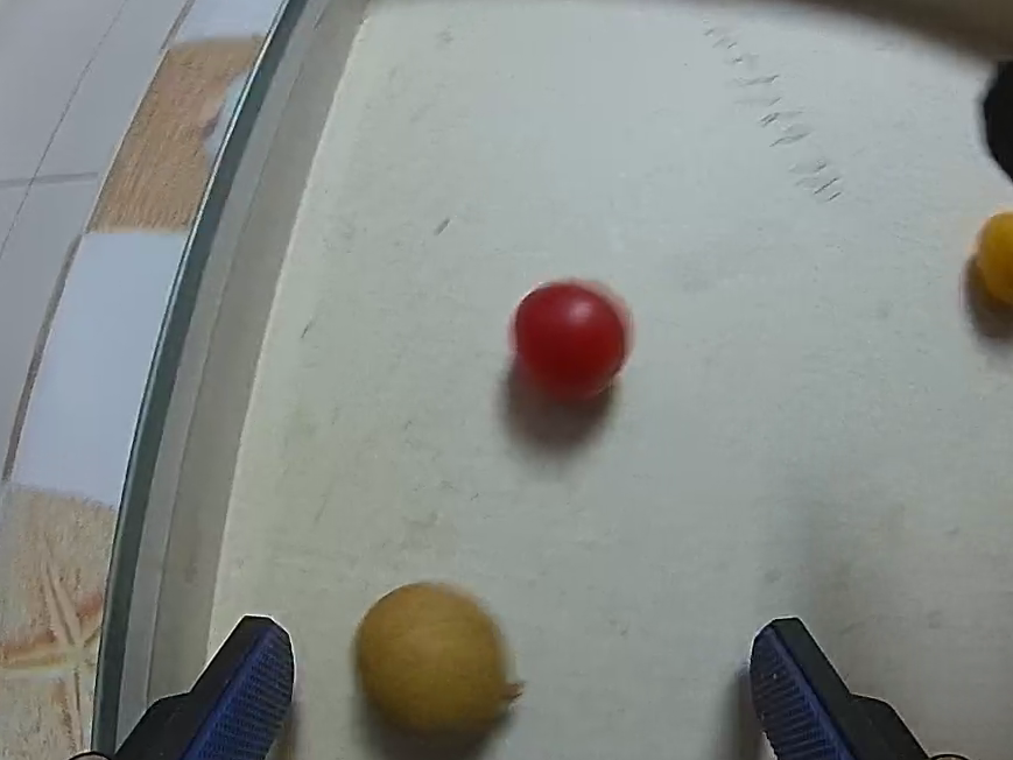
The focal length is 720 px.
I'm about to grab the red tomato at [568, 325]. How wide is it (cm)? approximately 2.0 cm
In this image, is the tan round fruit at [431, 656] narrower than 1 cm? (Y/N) N
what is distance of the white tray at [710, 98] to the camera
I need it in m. approximately 0.157 m
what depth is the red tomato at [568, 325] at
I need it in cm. approximately 12.3 cm
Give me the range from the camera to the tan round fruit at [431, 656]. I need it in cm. approximately 10.6 cm
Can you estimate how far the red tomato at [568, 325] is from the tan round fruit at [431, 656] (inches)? approximately 2.4 in
